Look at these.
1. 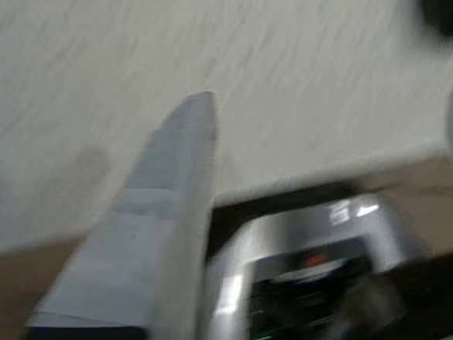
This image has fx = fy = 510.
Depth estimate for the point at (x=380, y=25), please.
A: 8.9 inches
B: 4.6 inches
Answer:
A
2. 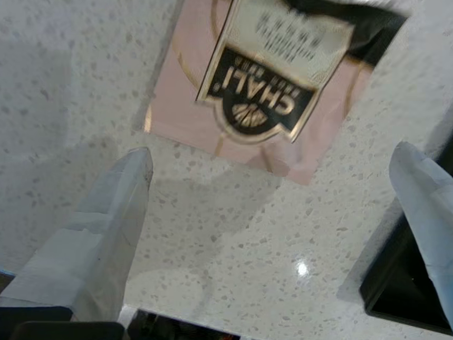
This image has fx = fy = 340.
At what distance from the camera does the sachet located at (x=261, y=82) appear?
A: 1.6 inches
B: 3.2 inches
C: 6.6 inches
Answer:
C
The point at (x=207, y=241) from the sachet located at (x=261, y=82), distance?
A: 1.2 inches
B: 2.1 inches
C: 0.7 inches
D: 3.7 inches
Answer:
D
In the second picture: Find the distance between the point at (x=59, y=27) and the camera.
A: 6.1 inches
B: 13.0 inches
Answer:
A
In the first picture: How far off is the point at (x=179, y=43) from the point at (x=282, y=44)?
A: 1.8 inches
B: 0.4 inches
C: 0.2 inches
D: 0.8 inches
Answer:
A
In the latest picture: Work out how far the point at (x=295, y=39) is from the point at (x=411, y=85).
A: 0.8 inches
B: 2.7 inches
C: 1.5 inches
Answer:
B
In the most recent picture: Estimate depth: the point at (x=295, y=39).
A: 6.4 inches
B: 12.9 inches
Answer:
A
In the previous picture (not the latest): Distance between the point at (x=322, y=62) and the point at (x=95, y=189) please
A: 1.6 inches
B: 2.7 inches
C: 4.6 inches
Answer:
C
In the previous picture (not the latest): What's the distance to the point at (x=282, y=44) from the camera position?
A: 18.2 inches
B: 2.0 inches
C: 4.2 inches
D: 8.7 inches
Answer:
D
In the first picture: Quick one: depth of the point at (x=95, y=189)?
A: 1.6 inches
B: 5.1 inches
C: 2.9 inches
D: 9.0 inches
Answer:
D
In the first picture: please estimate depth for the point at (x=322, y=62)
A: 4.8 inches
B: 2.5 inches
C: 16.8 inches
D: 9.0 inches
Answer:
D
